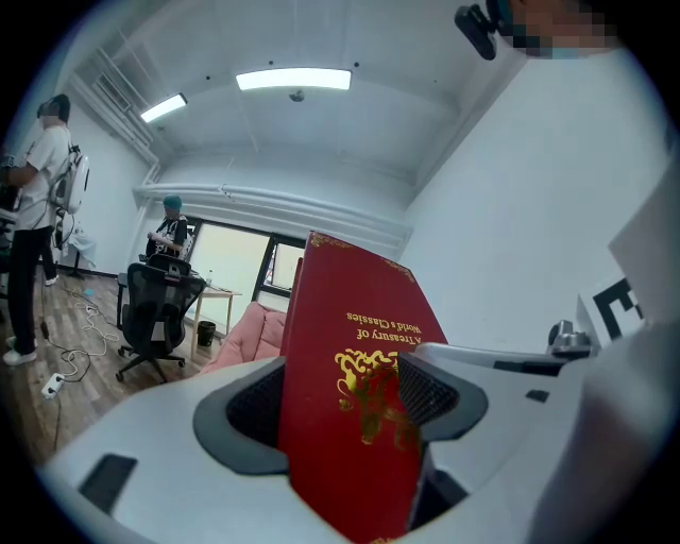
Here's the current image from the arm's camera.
Q: What's the depth of the spot at pixel [412, 168] in this frame (millimeters)?
A: 2145
Q: Estimate depth: the spot at pixel [444, 394]. (in millimeters)
A: 62
Q: Estimate depth: the spot at pixel [337, 256]. (in millimeters)
A: 158
